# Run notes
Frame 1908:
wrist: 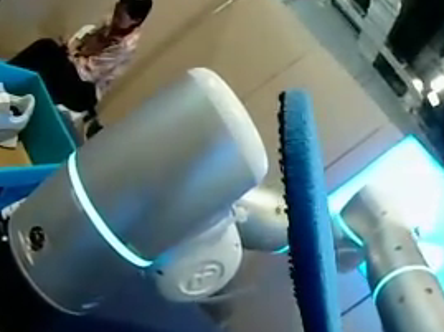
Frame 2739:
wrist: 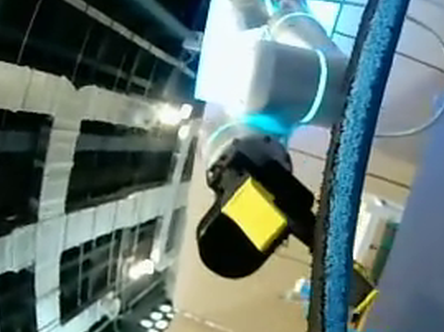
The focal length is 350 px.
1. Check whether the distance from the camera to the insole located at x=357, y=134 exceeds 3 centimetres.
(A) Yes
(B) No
A
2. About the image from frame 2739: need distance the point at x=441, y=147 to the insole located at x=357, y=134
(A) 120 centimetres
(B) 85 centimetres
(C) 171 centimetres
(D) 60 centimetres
B
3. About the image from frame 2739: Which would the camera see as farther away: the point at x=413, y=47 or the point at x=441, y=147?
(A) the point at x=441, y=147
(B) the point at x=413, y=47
B
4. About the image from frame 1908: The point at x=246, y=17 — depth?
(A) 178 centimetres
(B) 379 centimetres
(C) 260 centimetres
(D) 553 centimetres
C
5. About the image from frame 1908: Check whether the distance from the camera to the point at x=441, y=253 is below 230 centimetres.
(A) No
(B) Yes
B
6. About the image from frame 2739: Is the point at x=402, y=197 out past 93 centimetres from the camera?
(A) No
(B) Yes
B
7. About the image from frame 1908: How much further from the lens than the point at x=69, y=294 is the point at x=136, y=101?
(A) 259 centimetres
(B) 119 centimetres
A
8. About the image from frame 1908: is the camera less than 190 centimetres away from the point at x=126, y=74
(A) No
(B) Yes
A
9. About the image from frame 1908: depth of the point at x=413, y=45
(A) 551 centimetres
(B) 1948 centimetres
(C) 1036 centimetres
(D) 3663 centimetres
A
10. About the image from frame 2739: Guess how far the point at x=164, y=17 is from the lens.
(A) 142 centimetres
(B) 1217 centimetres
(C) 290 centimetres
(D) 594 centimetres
D
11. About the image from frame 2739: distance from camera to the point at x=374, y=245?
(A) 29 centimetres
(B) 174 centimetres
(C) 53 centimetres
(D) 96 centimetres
B
